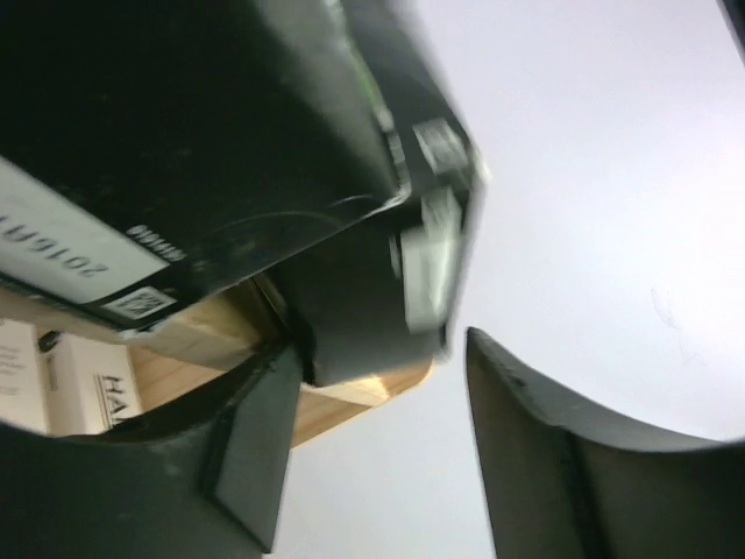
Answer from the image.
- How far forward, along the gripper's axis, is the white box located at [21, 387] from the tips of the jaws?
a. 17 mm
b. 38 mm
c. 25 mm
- b.
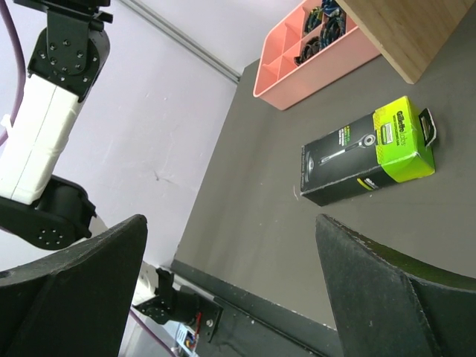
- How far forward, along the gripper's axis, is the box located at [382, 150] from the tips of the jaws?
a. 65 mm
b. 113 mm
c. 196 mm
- c.
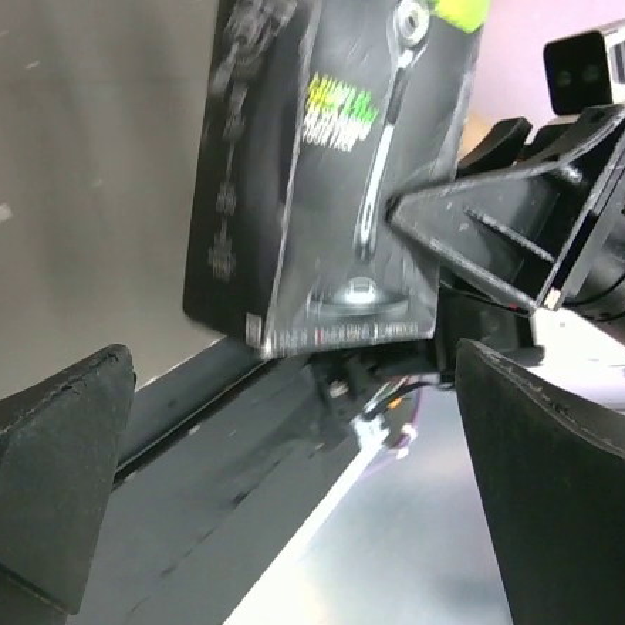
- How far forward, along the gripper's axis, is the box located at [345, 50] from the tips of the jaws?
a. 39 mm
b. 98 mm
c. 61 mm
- b.
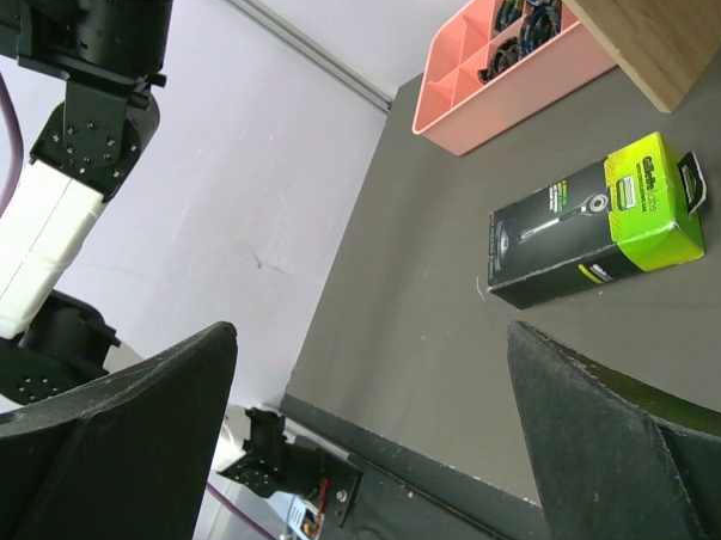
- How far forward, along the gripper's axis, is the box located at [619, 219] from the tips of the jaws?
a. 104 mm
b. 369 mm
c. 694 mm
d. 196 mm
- d.
